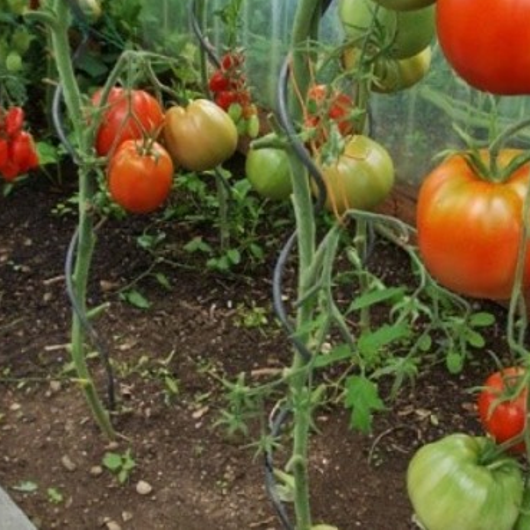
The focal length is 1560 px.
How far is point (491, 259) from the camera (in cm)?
89.6
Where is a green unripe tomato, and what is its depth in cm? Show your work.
Location: (387, 25)
Edges: (339, 9), (431, 39)
Apparent size = sqrt((431 - 339)^2 + (39 - 9)^2) = 97 px
True size ≈ 6.6 cm
Distance from the camera = focal length * true size / apparent size = 1560 * 6.6 / 97 = 106.1 cm
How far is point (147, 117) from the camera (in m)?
1.407
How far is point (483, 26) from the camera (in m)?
0.855
